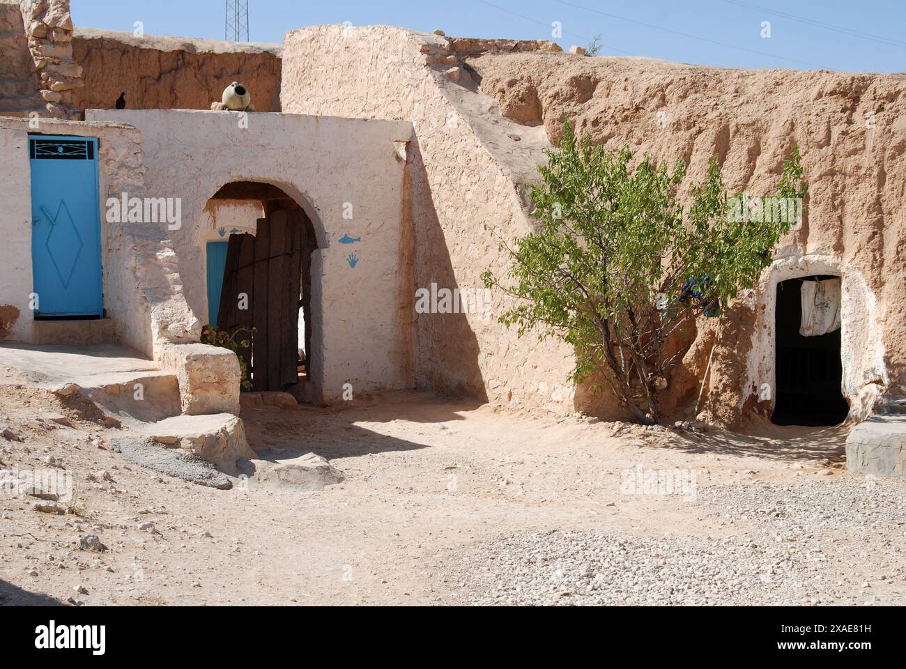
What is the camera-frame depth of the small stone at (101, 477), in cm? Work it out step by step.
Opposite edges: (86, 479), (114, 480)
Actual size across the view ≈ 18.7 cm
Size in the image = √((114 − 86)² + (480 − 479)²) = 28 px
Focal length ≈ 970 px
Depth = focal length × actual size ÷ size in the image = 970 × 18.7 ÷ 28 = 647.8 cm
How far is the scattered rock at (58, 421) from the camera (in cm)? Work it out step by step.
Opposite edges: (41, 417), (71, 422)
Actual size across the view ≈ 22.3 cm
Size in the image = √((71 − 41)² + (422 − 417)²) = 30 px
Depth = focal length × actual size ÷ size in the image = 970 × 22.3 ÷ 30 = 721.0 cm
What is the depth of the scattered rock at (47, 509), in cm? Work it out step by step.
Opposite edges: (33, 506), (65, 510)
Actual size across the view ≈ 18.2 cm
Size in the image = √((65 − 33)² + (510 − 506)²) = 32 px
Depth = focal length × actual size ÷ size in the image = 970 × 18.2 ÷ 32 = 551.7 cm
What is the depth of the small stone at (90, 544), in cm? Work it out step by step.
Opposite edges: (77, 541), (107, 547)
Actual size across the view ≈ 15.7 cm
Size in the image = √((107 − 77)² + (547 − 541)²) = 31 px
Depth = focal length × actual size ÷ size in the image = 970 × 15.7 ÷ 31 = 491.3 cm
